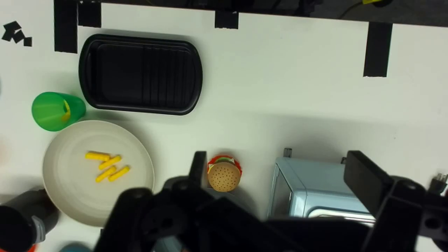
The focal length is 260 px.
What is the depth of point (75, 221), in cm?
56.5
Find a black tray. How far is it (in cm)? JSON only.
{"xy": [123, 77], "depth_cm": 55.9}
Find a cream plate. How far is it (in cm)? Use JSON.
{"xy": [70, 199], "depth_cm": 58.4}
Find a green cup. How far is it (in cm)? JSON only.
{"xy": [47, 112], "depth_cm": 53.0}
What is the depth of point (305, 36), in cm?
53.8
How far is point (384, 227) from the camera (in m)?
0.082
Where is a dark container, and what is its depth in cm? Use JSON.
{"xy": [21, 221], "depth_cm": 51.3}
